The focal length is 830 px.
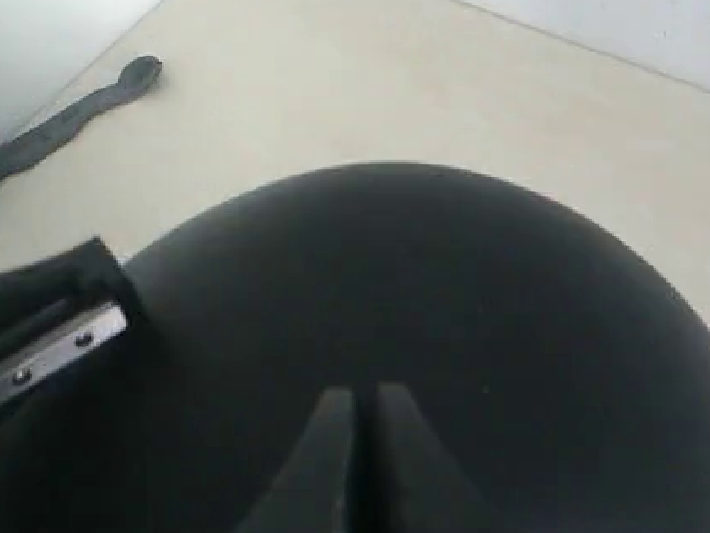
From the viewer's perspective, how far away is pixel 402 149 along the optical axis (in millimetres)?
747

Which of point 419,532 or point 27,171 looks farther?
point 27,171

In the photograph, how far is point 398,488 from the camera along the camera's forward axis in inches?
3.51

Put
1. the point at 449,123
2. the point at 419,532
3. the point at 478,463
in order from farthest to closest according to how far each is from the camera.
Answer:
the point at 449,123 → the point at 478,463 → the point at 419,532

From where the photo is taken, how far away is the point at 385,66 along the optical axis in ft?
2.680

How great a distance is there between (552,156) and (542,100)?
0.065 metres

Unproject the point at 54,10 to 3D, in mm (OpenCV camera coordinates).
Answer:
(-342, -292, 946)

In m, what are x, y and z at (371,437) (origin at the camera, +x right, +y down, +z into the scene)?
(0.002, 0.021, 0.101)

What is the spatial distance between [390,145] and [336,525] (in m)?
0.687

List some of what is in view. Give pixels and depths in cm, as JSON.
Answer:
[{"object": "dark strap", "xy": [66, 122], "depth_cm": 95.1}]

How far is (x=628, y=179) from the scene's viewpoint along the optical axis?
64.3cm

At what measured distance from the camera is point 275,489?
8.9 centimetres

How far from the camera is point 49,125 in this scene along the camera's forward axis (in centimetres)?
95.7

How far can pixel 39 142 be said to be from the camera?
0.947 meters

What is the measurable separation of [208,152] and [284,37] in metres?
0.166

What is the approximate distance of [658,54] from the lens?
66.8 centimetres

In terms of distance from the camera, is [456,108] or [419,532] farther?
[456,108]

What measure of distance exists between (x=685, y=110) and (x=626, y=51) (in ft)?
0.246
